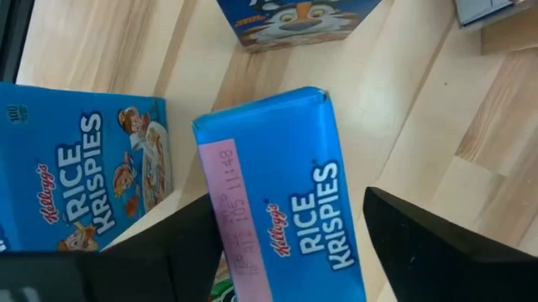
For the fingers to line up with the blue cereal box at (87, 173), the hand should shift nine centimetres to the left.
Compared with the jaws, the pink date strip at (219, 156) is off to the left.
